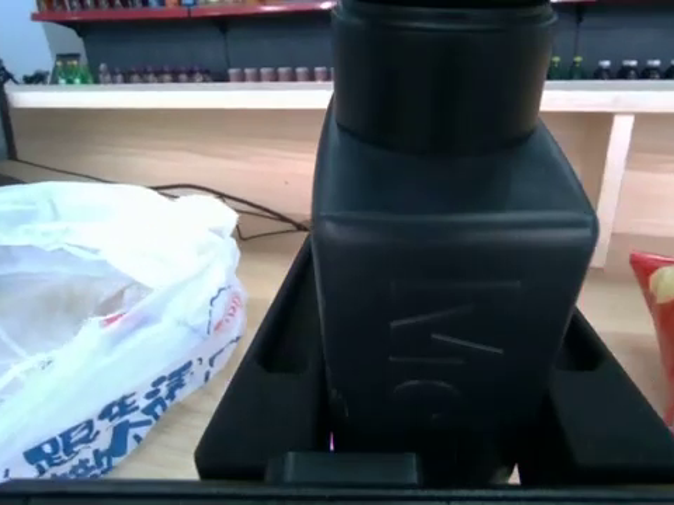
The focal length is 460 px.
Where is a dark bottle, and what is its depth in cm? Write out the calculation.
Pixel: (455, 219)
Edge pixels: (312, 242), (594, 242)
Apparent size = 594 - 312 = 282 px
Real size ≈ 3.5 cm
Distance from the camera = focal length * real size / apparent size = 460 * 3.5 / 282 = 5.7 cm
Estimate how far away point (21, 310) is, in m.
0.386
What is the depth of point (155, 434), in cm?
28.5
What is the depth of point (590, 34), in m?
1.686
